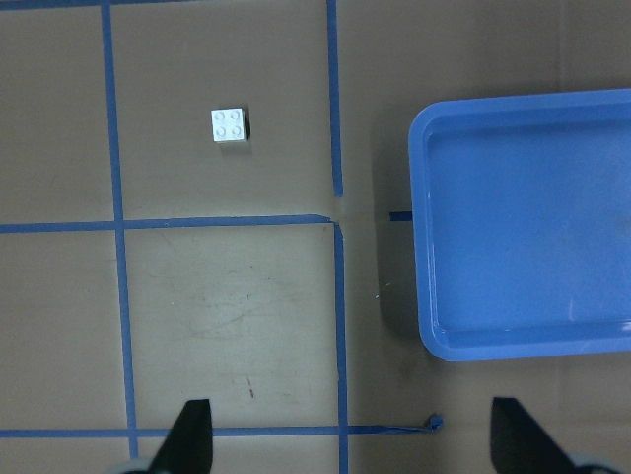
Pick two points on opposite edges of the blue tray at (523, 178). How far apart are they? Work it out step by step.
True size ≈ 26.4 cm
Opposite edges: (518, 97), (533, 355)
Apparent size = √((533 − 518)² + (355 − 97)²) = 258 px
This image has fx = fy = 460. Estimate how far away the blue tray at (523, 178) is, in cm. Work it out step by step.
Depth = focal length × true size ÷ apparent size = 460 × 26.4 ÷ 258 = 47.1 cm
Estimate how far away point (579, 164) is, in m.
0.487
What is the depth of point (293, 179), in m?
0.499
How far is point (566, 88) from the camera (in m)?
0.483
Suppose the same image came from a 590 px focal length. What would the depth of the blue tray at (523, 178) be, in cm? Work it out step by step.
Depth = focal length × true size ÷ apparent size = 590 × 26.4 ÷ 258 = 60.4 cm
